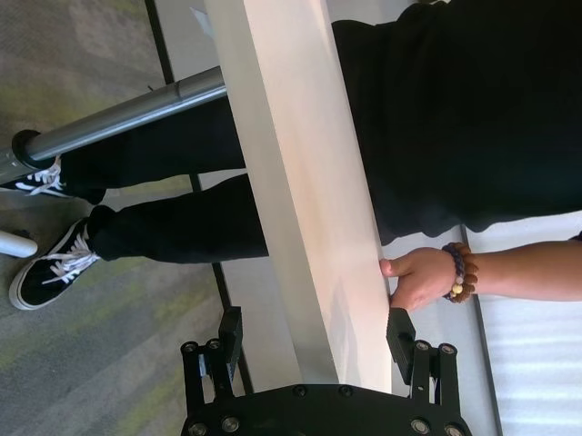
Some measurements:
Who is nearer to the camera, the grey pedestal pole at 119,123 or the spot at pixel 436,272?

It's the grey pedestal pole at 119,123.

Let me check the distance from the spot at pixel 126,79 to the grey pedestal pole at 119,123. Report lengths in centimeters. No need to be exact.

About 103 cm.

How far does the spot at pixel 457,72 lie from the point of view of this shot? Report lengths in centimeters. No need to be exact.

About 46 cm.

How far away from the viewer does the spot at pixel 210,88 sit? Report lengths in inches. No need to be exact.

About 14 in from the camera.

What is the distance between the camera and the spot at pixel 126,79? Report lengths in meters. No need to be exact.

1.25 m, roughly.

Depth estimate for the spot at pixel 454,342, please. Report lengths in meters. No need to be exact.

Somewhere near 1.32 m.

